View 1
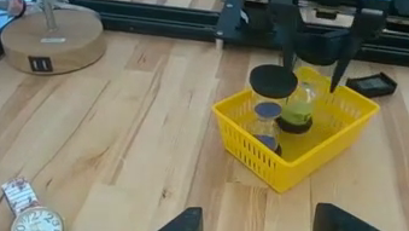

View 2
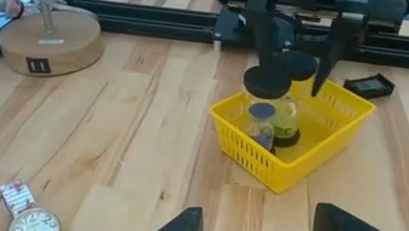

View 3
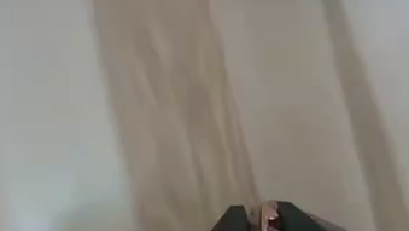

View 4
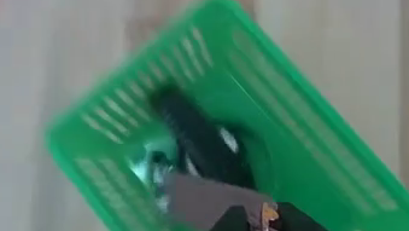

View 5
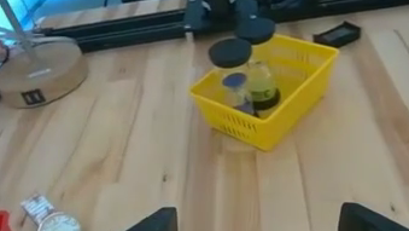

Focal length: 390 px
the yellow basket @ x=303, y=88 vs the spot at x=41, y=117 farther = The spot at x=41, y=117.
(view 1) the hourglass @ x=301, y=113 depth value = 43.6 centimetres.
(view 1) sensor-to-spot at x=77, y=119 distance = 48.1 centimetres.
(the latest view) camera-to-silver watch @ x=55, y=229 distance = 37.2 centimetres.
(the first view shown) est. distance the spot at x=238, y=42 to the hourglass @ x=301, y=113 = 22.3 centimetres.
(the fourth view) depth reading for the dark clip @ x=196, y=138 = 19.9 centimetres.
